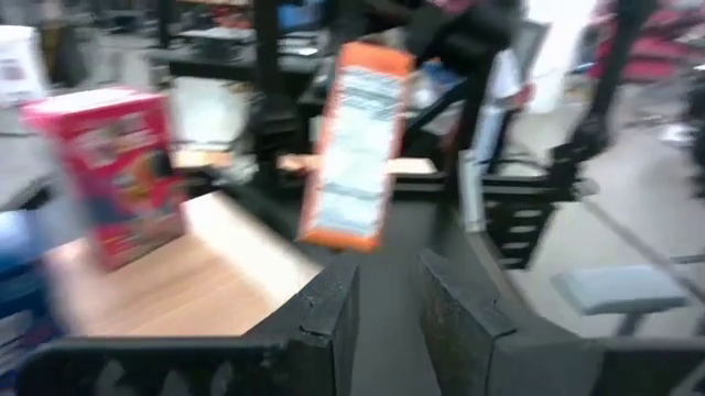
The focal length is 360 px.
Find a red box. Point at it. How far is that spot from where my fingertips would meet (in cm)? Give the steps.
Where the fingertips would meet: pixel (388, 263), depth ~ 11.0 cm
Red box: pixel (104, 124), depth ~ 23.1 cm
Ahead = object depth - fingertip depth = 23.1 - 11.0 = 12.1 cm
Right of the fingertips ~ -17.4 cm
Down from the fingertips ~ -6.9 cm
Straight-line distance = sqrt(ahead**2 + right**2 + down**2) = sqrt(12.1**2 + (-17.4)**2 + (-6.9)**2) = 22.3 cm
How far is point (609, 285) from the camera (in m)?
0.618
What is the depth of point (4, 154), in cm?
228.8
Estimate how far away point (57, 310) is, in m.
0.123
